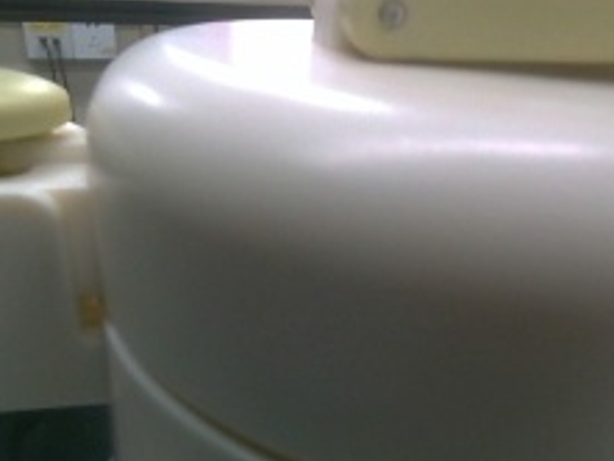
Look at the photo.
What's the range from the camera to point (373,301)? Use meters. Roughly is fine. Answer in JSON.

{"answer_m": 0.04}

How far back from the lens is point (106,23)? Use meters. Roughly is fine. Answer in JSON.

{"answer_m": 1.30}

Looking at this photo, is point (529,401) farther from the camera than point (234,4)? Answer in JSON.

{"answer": false}

